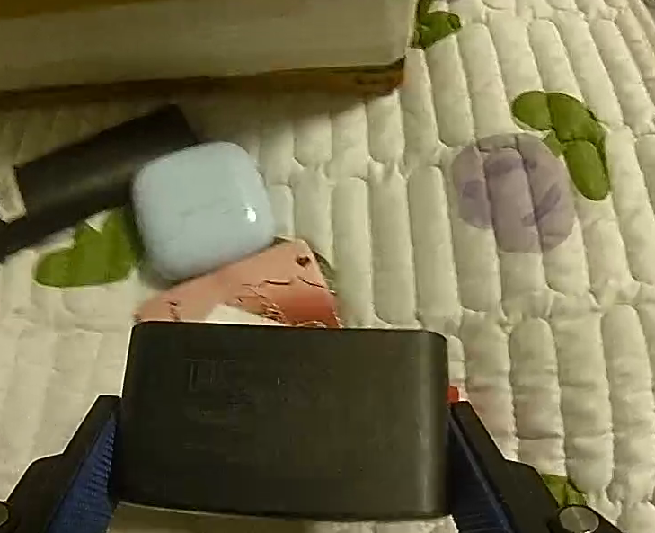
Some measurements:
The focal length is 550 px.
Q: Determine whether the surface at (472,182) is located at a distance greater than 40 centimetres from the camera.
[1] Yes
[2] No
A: 2
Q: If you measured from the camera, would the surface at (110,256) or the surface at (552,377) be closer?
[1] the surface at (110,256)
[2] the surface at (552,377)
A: 2
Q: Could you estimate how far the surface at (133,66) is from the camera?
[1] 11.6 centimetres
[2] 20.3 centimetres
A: 2
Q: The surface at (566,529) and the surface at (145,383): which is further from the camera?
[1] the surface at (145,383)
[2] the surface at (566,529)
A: 1
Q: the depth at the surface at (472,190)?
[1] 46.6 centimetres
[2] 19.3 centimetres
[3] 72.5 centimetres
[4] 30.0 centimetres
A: 2
